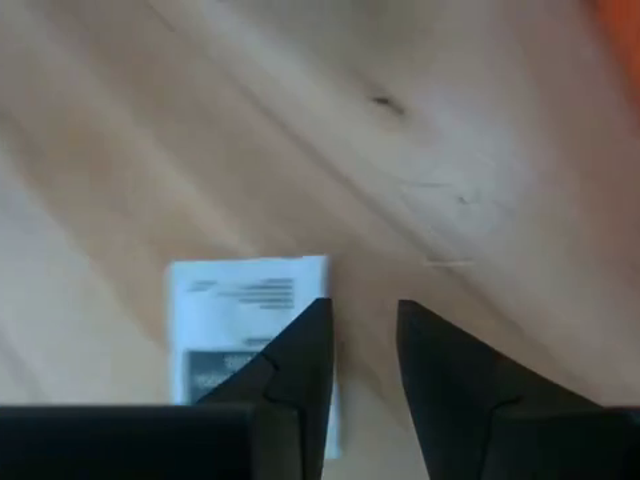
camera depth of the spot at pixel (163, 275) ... 5.6 in.
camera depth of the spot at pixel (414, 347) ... 3.5 in.
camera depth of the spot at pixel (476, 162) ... 4.7 in.
